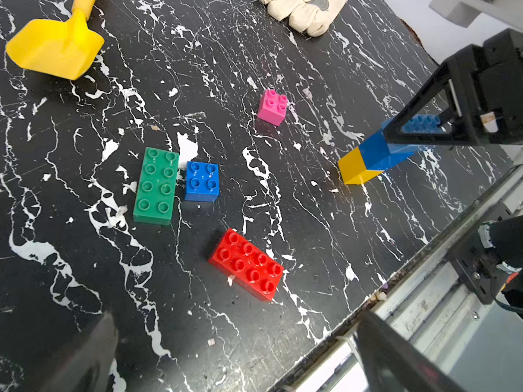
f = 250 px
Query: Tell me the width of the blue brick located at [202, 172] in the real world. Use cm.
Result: 3.1 centimetres
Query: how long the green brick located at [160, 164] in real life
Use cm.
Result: 6.5 centimetres
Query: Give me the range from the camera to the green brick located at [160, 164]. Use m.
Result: 0.232 metres
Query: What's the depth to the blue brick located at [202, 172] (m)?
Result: 0.242 metres
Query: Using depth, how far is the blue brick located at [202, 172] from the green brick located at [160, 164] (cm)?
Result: 4.0 centimetres
